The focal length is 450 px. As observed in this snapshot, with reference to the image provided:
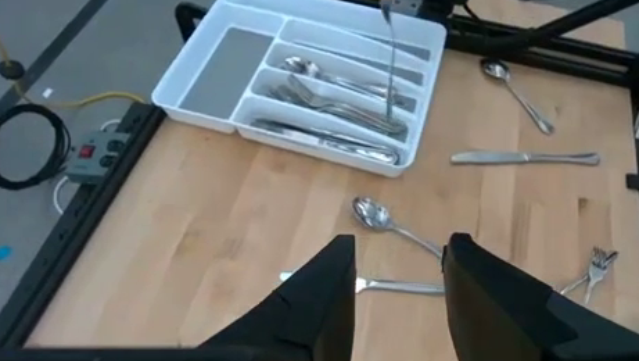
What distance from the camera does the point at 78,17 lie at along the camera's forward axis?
2.15 meters

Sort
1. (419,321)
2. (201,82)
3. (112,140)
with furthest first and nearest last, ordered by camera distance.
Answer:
(112,140) > (201,82) > (419,321)

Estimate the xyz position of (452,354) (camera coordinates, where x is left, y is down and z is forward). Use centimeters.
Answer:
(-15.7, 20.5, 51.4)

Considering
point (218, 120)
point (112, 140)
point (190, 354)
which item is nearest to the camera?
point (190, 354)

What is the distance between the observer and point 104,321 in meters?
0.55

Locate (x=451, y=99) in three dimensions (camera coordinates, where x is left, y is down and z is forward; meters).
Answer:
(-0.216, -0.133, 0.719)

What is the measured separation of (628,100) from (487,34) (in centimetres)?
26.5

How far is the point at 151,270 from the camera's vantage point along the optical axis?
582 millimetres

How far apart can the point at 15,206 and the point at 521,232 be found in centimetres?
168.2

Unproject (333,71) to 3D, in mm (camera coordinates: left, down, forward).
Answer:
(-24, -175, 724)

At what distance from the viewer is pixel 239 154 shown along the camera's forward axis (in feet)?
2.20

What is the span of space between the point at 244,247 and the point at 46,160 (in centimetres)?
139.5

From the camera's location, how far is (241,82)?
734 mm

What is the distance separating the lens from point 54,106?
1874mm

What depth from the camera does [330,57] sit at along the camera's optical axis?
71.8 cm

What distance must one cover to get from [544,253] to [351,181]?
0.28m

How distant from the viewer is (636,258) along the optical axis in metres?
0.57

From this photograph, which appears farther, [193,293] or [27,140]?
[27,140]

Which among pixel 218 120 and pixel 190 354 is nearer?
pixel 190 354

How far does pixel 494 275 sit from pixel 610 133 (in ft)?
2.44

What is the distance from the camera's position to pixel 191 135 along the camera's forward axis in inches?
27.21

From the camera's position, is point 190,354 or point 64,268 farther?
point 64,268

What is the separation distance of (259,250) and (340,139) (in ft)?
0.64
